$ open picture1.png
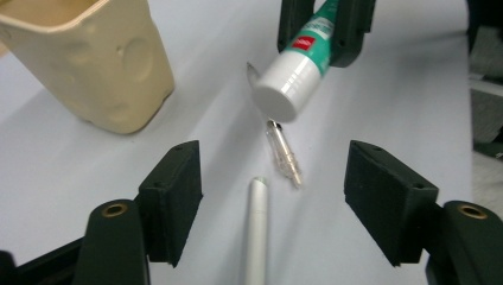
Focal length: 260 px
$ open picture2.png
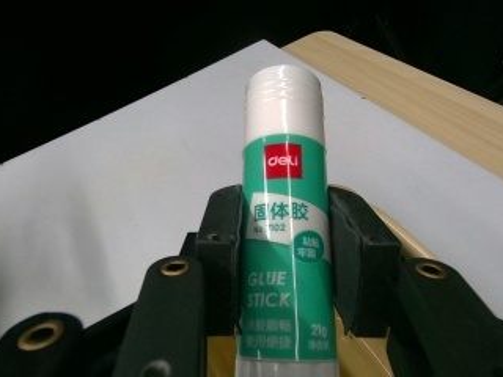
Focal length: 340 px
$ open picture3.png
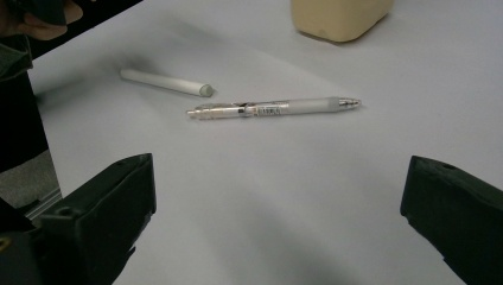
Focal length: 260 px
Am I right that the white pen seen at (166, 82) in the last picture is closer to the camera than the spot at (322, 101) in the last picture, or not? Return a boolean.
False
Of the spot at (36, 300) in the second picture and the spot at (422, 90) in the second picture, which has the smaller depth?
Looking at the spot at (36, 300) in the second picture and the spot at (422, 90) in the second picture, the camera sits closer to the spot at (36, 300) in the second picture.
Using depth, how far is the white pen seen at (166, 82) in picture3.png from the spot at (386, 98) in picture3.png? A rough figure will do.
Straight-line distance, the white pen seen at (166, 82) in picture3.png to the spot at (386, 98) in picture3.png: 21 centimeters.
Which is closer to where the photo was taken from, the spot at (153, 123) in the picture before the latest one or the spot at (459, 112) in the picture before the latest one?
The nearer to the camera, of the spot at (153, 123) in the picture before the latest one and the spot at (459, 112) in the picture before the latest one, is the spot at (459, 112) in the picture before the latest one.
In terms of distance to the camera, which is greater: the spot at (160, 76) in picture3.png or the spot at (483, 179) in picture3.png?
For the spot at (160, 76) in picture3.png versus the spot at (483, 179) in picture3.png, the deeper object is the spot at (160, 76) in picture3.png.
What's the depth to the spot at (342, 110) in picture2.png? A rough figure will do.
The distance from the camera to the spot at (342, 110) in picture2.png comes out to 33 centimeters.
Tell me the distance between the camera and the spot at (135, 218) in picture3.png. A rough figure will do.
The depth of the spot at (135, 218) in picture3.png is 7 centimeters.
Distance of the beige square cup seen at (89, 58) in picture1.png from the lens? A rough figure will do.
The distance between the lens and the beige square cup seen at (89, 58) in picture1.png is 16 centimeters.
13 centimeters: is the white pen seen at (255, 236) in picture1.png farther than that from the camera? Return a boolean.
True
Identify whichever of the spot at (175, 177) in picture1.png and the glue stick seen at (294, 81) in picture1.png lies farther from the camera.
Between the glue stick seen at (294, 81) in picture1.png and the spot at (175, 177) in picture1.png, the one that lies farther from the camera is the glue stick seen at (294, 81) in picture1.png.
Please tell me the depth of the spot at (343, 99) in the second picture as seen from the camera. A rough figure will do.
The distance from the camera to the spot at (343, 99) in the second picture is 34 centimeters.
